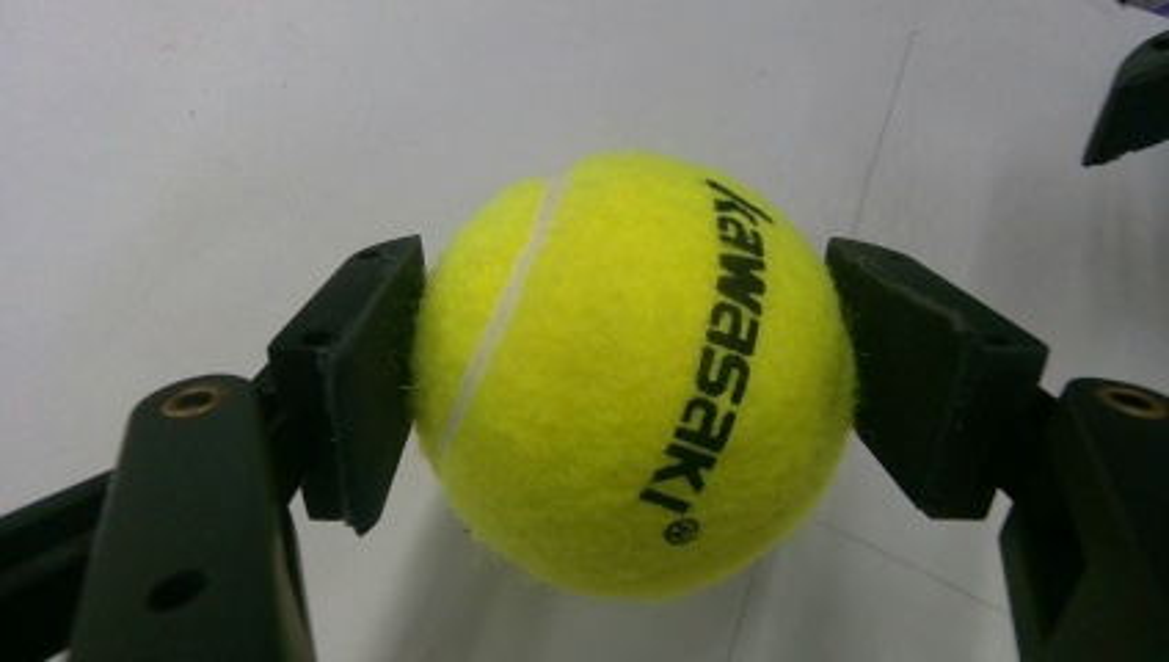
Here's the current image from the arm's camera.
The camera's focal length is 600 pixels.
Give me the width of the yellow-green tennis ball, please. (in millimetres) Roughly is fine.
Roughly 64 millimetres.

